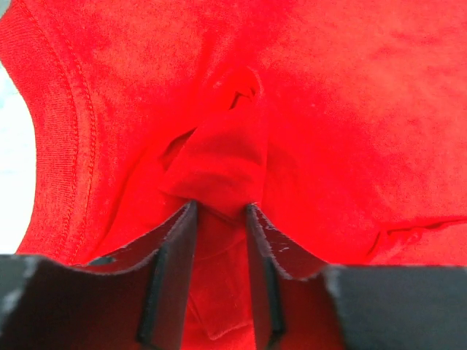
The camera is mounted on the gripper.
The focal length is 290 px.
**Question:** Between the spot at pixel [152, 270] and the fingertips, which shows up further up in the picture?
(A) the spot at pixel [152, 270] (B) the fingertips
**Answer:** (B) the fingertips

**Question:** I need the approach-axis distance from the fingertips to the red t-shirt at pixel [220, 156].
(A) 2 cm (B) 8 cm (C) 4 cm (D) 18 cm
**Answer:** (A) 2 cm

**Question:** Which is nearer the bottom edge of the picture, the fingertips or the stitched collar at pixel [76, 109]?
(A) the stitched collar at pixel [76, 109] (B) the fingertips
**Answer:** (B) the fingertips

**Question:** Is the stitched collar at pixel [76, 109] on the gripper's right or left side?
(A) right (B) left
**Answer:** (B) left

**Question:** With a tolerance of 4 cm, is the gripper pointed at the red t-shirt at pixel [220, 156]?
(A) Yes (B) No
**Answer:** (A) Yes

